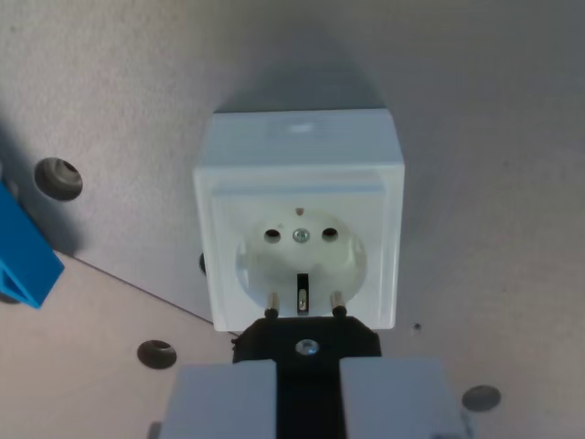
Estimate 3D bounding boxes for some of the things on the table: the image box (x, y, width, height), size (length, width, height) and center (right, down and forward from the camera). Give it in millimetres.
1. white power socket: [194, 109, 210, 222], [59, 59, 48], [3, -2, 188] mm

